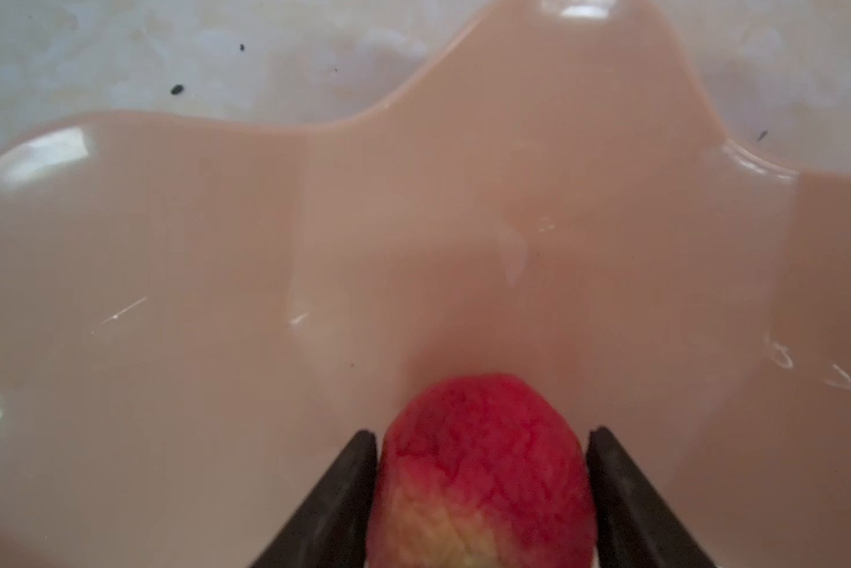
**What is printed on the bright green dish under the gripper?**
The dish is not green but a pale pink or peach colour, and no print can be seen on it.

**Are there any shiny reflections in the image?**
Yes, bright highlights show on the glossy dish, especially along its rim.

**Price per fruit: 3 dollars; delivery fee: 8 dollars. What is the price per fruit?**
3 dollars

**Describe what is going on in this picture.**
A gripper with two dark fingers is positioned around a round red and yellow object at the bottom of the view. Behind it is a glossy, pale pink dish with a wavy edge. The dish sits on a light, mottled surface with a few small dark specks.

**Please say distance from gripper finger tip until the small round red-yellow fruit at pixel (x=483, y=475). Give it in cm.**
2.5 centimeters

